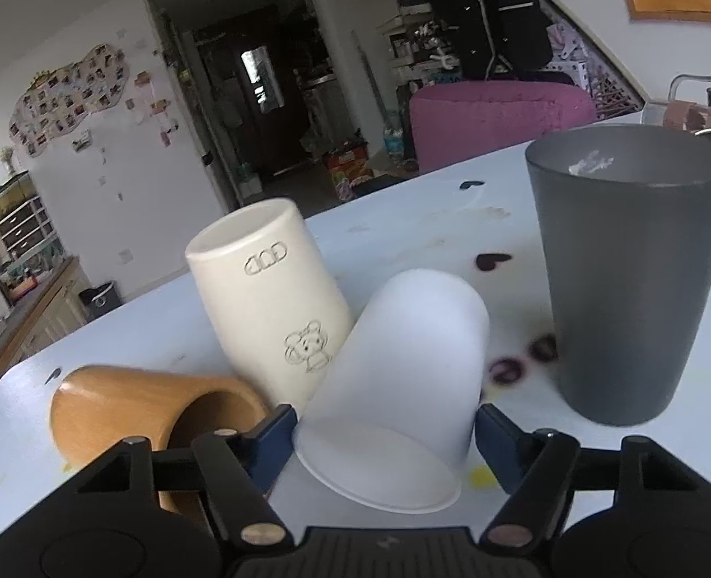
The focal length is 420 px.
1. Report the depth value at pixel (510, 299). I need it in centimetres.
24.2 cm.
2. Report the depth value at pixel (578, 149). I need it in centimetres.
14.5 cm.
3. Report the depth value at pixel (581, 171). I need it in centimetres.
14.8 cm.
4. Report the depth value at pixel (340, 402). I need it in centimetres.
12.3 cm.
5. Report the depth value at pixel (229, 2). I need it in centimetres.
303.4 cm.
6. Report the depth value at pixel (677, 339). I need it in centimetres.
11.5 cm.
